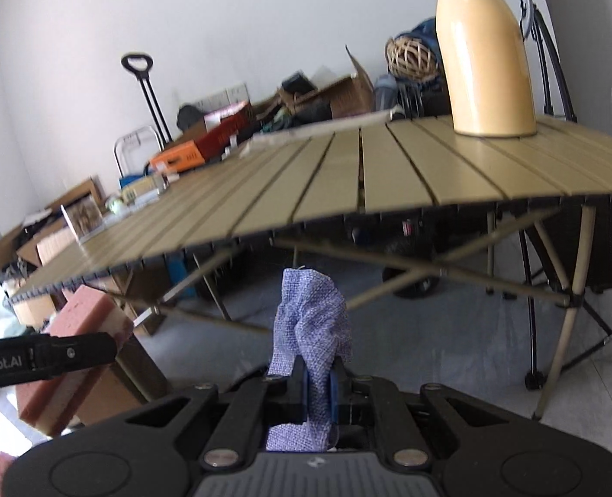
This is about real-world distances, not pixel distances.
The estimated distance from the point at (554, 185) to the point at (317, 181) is 24.8 centimetres.
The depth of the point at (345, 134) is 66.8 centimetres.
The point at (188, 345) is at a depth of 97.2 centimetres.
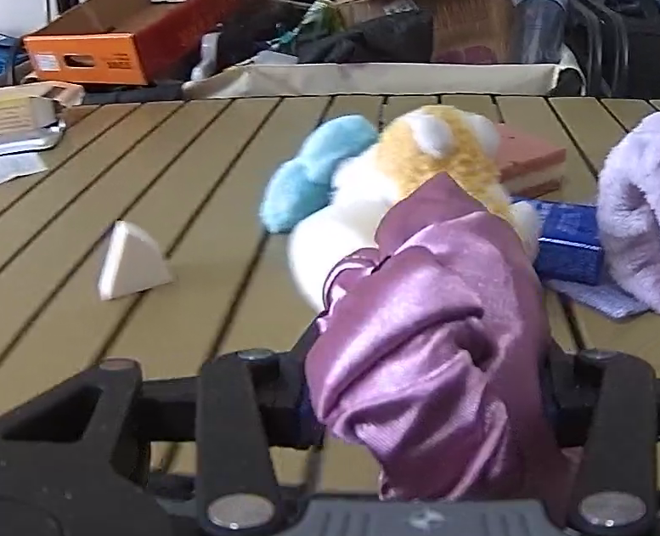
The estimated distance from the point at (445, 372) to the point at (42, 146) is 61.8 centimetres.
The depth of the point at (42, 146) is 61.0 centimetres.
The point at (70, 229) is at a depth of 44.5 centimetres.
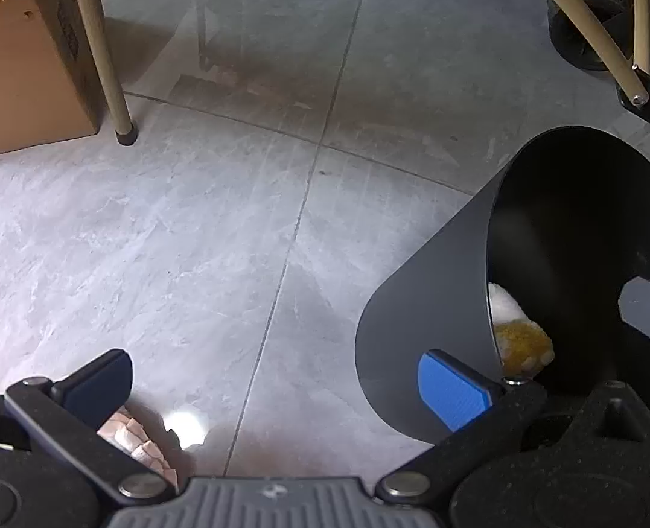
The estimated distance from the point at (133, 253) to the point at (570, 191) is 41.4 centimetres.
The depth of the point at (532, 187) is 31.2 centimetres.
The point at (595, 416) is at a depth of 8.0 centimetres.
